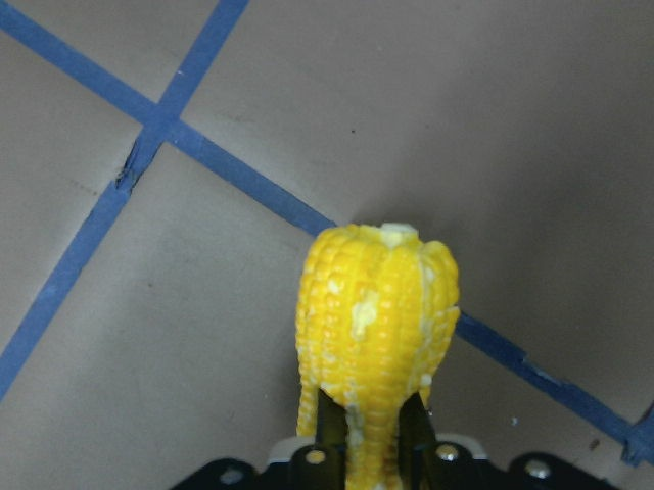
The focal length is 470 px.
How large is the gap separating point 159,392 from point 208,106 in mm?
119

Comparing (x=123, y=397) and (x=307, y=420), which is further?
(x=123, y=397)

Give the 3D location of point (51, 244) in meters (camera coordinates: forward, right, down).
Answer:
(0.192, -0.113, -0.001)

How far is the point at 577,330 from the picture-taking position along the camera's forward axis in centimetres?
19.5

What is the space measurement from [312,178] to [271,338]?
68 mm

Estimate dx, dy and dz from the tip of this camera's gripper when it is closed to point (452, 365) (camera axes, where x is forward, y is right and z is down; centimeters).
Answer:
(3.5, 3.8, -0.8)

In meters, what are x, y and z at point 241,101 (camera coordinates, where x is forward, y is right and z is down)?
(0.187, -0.035, -0.057)

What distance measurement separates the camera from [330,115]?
18.8 centimetres

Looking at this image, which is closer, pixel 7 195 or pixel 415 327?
pixel 415 327

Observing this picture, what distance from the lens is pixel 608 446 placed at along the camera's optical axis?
19.9 cm

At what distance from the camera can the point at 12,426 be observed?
198 millimetres

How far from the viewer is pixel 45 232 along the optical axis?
7.54 inches

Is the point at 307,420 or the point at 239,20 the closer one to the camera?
the point at 307,420

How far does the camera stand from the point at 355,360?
0.136m

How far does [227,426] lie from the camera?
0.198 meters

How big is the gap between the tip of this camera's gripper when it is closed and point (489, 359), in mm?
65

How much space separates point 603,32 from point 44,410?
27.4cm

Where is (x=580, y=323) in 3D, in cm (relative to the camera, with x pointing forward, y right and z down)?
(19.4, 10.3, 3.1)

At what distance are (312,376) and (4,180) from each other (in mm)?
149

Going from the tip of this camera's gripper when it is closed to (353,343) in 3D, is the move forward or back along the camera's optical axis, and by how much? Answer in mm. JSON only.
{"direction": "back", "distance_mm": 24}

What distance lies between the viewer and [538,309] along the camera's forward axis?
0.194 metres

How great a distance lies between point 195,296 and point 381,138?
9.9cm

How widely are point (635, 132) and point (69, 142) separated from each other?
225 millimetres

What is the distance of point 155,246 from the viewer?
0.192 metres

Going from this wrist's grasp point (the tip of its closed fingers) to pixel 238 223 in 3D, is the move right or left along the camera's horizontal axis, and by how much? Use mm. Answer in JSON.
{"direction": "left", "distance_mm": 49}
